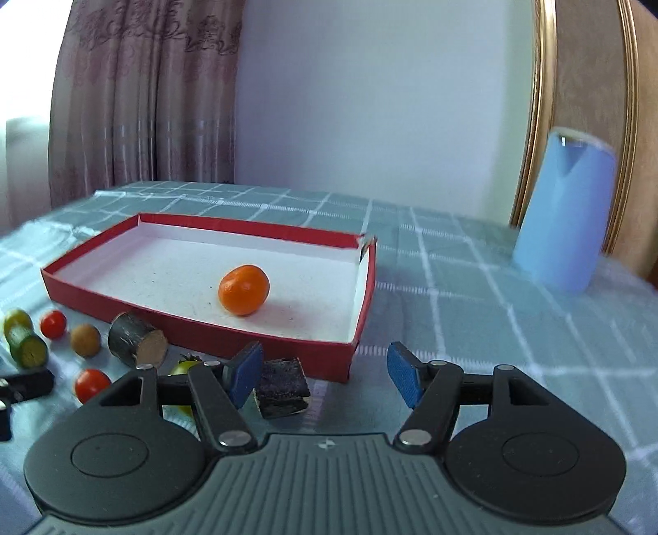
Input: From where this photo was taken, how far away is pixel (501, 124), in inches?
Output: ~33 inches
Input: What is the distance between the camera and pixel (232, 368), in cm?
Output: ~10 centimetres
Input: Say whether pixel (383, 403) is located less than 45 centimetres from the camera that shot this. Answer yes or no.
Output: Yes
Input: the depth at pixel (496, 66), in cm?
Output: ~75 centimetres
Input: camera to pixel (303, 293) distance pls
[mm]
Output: ~295 millimetres
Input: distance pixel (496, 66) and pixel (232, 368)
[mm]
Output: ~1156 millimetres
